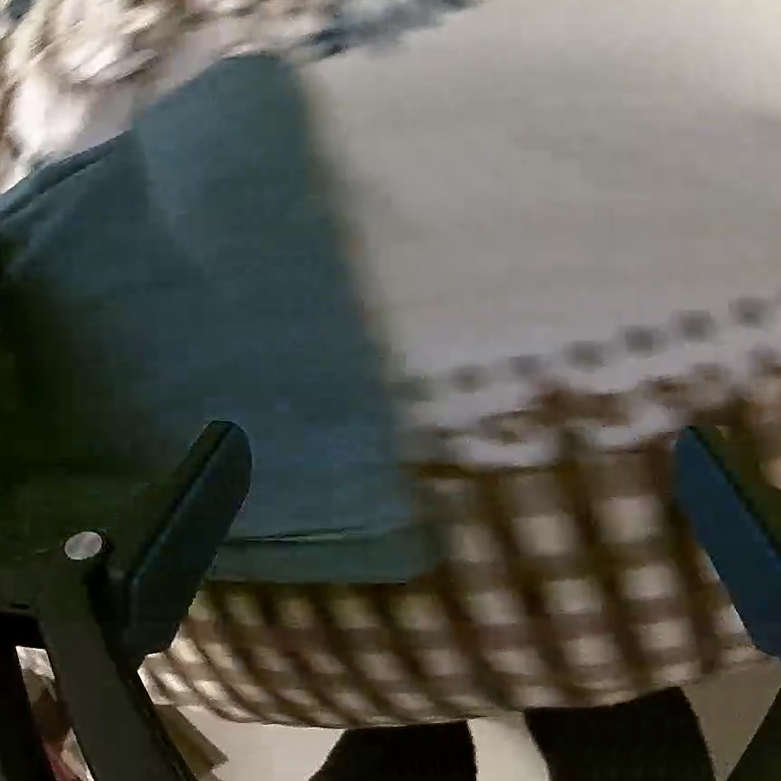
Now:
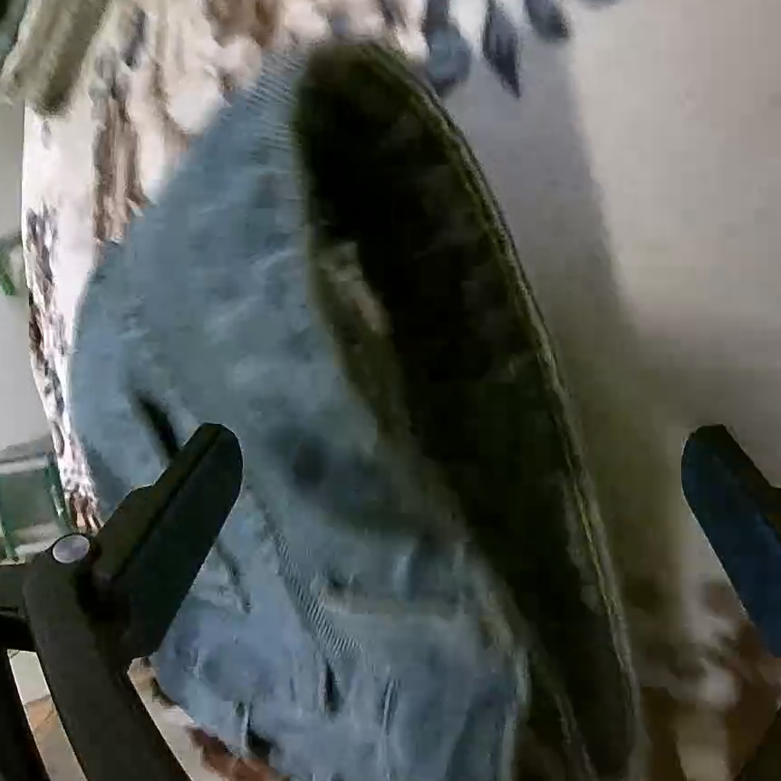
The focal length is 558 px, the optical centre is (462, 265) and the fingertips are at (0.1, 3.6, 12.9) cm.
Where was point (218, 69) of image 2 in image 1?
[127, 29]
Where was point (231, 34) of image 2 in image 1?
[145, 1]
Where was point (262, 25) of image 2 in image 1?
out of view
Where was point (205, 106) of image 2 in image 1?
[107, 59]
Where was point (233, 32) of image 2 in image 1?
out of view
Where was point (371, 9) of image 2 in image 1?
[285, 0]
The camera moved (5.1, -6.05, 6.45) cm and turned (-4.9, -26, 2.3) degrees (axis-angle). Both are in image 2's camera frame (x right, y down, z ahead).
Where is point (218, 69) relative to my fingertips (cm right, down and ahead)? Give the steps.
In image 1: (127, 29)
Lens distortion: too large to triangulate
Depth by eye: about 24.8 cm
Right of the camera: about -12.2 cm
Down from the camera: about -9.9 cm
From the fingertips = (right, down, depth) - fingertips = (-12.2, -9.9, 24.8) - (0.1, 3.6, 12.9) = (-12.3, -13.5, 11.9) cm
Between the fingers? no
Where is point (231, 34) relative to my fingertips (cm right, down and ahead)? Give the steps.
In image 1: (145, 1)
Lens distortion: too large to triangulate
Depth by eye: about 24.0 cm
Right of the camera: about -11.3 cm
Down from the camera: about -11.3 cm
From the fingertips = (right, down, depth) - fingertips = (-11.3, -11.3, 24.0) - (0.1, 3.6, 12.9) = (-11.4, -14.9, 11.1) cm
Between the fingers? no
